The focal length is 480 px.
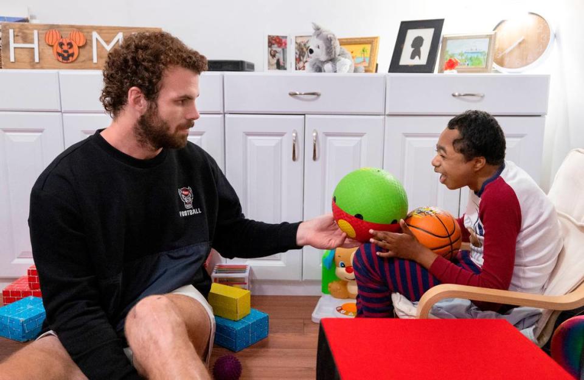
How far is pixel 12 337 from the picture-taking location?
207 cm

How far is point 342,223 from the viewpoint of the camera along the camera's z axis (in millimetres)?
1584

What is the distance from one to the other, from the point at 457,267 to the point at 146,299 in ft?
3.04

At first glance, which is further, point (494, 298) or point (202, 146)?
point (202, 146)

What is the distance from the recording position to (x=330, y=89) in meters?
2.37

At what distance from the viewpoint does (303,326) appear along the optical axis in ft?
7.34

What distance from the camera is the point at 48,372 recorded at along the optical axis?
1.17 m

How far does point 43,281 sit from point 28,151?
1.43 metres

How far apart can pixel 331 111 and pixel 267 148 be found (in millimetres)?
366

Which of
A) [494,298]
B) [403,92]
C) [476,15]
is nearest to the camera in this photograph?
[494,298]

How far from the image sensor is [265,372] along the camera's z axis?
1837mm

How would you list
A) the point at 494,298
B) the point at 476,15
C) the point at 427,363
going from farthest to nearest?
the point at 476,15 > the point at 494,298 > the point at 427,363

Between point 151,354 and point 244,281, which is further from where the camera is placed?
point 244,281

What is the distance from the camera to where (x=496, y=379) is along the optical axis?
943mm

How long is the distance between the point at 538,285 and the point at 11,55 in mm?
2577

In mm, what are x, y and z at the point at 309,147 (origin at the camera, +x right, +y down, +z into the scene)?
(90, -212, 2432)

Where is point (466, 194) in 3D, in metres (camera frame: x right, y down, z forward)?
(0.87, 0.02, 2.43)

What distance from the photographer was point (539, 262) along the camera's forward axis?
150cm

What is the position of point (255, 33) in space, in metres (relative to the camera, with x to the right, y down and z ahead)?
(-0.22, -0.94, 2.89)

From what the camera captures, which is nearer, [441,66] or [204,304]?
[204,304]

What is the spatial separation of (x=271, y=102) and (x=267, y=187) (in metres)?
0.43

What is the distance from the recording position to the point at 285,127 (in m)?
2.41

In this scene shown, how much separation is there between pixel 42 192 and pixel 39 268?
7.8 inches
